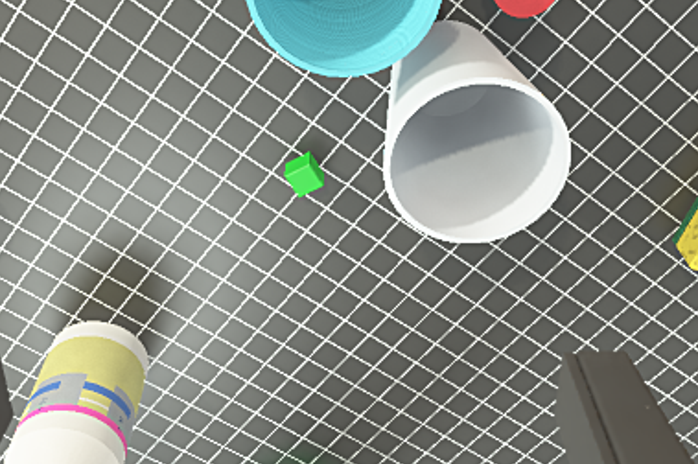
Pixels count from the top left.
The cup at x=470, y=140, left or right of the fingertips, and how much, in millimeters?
right by 78mm

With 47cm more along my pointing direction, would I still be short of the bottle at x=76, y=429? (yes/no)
no

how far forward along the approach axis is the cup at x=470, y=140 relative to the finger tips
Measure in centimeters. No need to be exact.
about 33cm

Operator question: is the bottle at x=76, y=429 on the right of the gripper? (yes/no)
no

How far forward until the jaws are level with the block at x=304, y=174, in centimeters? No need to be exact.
about 35cm

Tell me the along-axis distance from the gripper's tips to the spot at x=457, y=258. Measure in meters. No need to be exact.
about 0.37m

